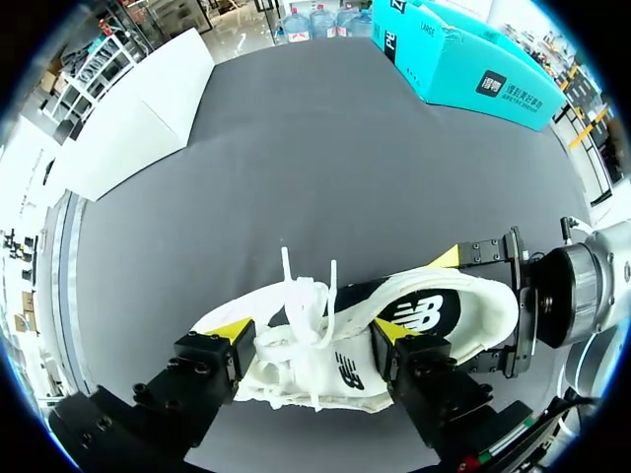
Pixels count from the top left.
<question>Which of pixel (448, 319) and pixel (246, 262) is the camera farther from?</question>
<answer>Pixel (246, 262).</answer>
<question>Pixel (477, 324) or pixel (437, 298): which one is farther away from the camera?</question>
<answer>Pixel (437, 298).</answer>
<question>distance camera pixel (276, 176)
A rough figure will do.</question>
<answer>10 inches.</answer>
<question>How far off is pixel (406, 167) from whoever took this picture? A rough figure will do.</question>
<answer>9 inches.</answer>
